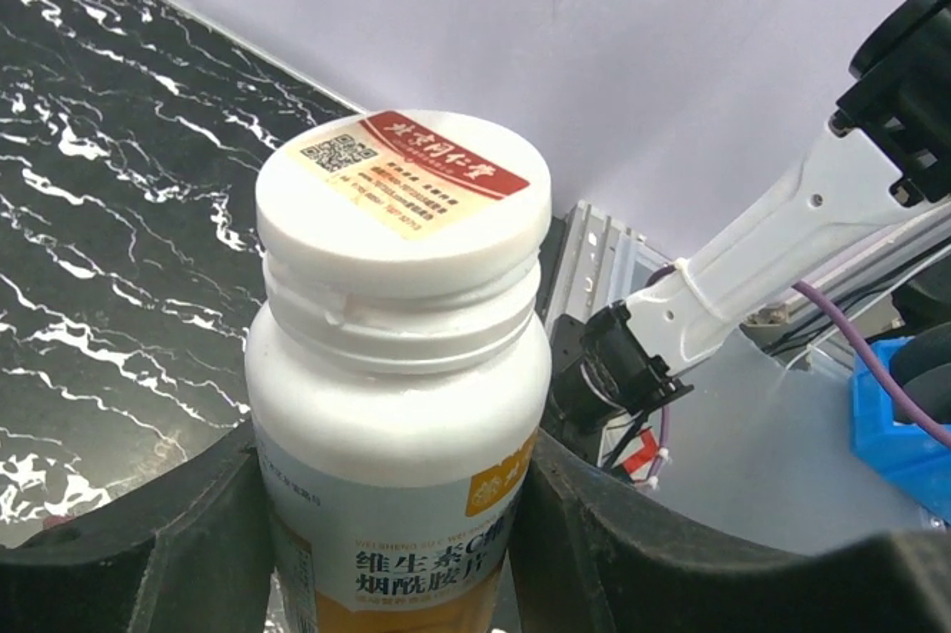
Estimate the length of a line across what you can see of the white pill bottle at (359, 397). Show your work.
Actual size ≈ 4.4 cm
Edge pixels: (249, 397), (545, 397)
Size in pixels = 545 − 249 = 296 px
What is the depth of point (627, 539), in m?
0.073
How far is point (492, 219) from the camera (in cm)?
7.3
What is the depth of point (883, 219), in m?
0.309
